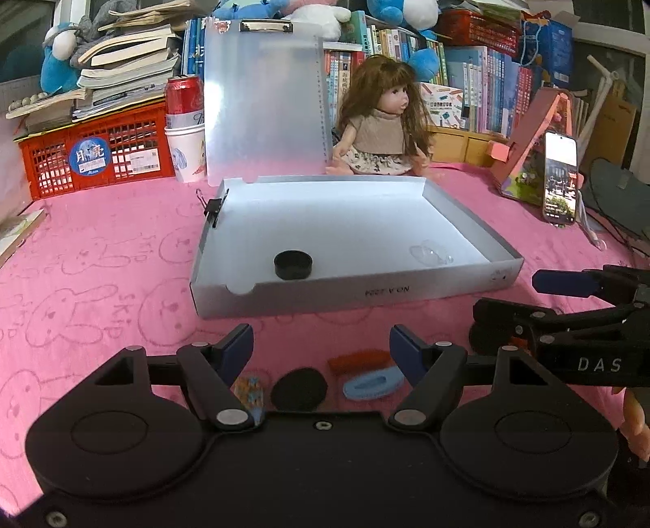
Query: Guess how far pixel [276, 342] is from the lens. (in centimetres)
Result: Approximately 20.9 centimetres.
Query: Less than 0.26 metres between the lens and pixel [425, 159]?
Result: Nope.
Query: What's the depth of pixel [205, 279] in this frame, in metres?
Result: Approximately 0.229 metres.
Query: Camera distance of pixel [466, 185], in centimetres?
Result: Approximately 54.9 centimetres.
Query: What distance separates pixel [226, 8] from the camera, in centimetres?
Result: Approximately 43.1 centimetres.
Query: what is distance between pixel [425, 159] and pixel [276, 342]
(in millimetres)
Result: Approximately 441 millimetres.
